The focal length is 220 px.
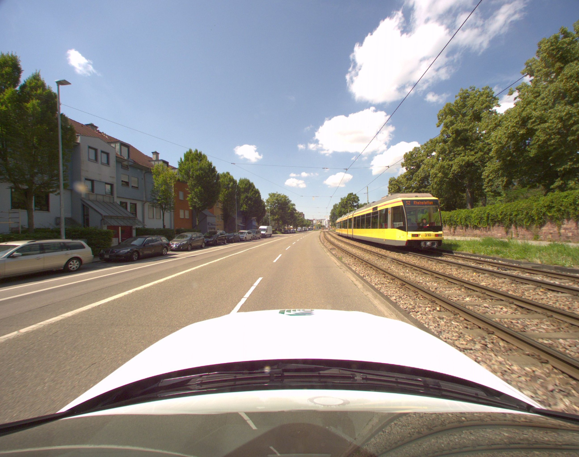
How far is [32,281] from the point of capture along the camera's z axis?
26.7ft

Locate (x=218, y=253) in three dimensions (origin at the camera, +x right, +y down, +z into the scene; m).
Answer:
(-5.33, 1.81, 15.31)

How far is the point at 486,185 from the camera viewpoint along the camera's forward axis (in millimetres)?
19470

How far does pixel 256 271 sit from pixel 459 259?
899 cm

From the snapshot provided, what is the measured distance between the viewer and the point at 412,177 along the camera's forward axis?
3966cm

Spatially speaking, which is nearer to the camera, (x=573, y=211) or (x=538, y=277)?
(x=538, y=277)

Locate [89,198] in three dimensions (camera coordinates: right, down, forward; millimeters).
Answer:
(-16820, -2367, 17807)

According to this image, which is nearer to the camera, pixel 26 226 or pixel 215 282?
pixel 215 282

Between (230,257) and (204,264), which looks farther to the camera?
(230,257)

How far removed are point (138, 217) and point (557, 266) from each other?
30.4 meters

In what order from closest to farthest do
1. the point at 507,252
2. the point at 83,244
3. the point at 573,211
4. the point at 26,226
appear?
the point at 507,252, the point at 83,244, the point at 573,211, the point at 26,226

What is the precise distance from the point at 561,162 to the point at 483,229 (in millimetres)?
6720

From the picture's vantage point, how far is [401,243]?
11.7 metres

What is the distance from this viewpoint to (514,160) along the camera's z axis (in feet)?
60.7

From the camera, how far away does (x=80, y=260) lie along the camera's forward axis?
10.3m

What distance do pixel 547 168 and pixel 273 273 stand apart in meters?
24.0

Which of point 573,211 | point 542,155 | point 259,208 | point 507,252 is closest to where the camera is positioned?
point 507,252

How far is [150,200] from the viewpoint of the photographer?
25.1m

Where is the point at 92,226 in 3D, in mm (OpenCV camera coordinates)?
(-15793, -53, 17016)

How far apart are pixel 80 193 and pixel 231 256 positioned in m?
14.7

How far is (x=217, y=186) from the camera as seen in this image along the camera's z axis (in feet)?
101

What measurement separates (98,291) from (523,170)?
27.6 metres

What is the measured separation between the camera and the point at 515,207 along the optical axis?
1608 centimetres
